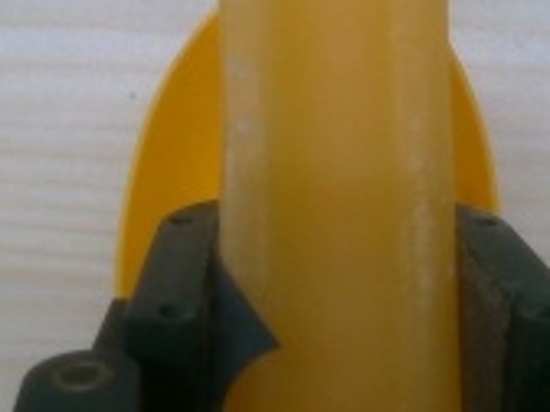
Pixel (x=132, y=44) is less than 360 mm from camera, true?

Yes

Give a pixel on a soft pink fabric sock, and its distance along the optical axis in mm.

No soft pink fabric sock in view

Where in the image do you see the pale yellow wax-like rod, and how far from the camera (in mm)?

(x=335, y=145), 85 mm

